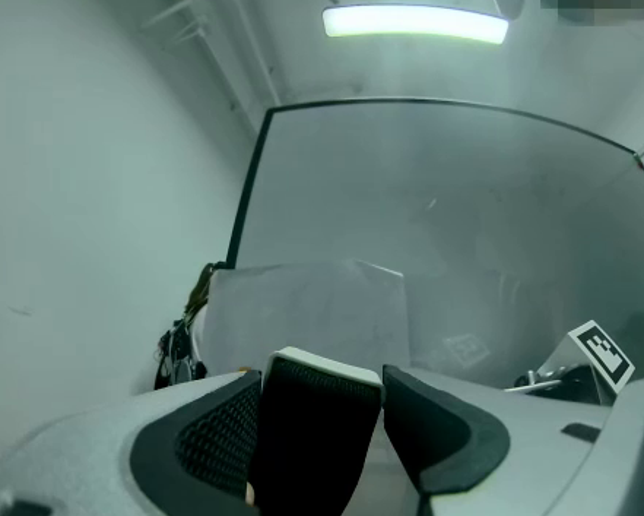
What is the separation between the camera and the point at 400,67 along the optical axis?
1.72m

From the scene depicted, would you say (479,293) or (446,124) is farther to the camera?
(446,124)

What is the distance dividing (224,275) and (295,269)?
116 mm

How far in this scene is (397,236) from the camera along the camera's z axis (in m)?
0.32

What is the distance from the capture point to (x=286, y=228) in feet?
1.16

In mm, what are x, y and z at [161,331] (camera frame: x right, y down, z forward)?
(-1079, 492, 1242)

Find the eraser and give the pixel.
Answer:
(307,465)

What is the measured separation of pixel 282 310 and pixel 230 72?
231.2cm

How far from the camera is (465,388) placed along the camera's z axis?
7.9 cm

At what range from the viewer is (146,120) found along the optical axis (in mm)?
1129

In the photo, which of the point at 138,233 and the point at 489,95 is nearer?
the point at 138,233

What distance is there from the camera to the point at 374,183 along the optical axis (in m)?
0.36

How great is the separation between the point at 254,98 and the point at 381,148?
2.33m

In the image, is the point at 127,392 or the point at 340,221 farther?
the point at 127,392

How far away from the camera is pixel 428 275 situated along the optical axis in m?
0.29

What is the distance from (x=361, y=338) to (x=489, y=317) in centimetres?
18.3

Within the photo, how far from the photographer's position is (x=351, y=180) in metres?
0.37

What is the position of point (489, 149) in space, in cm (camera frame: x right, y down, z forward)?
(33.1, -21.3, 35.4)
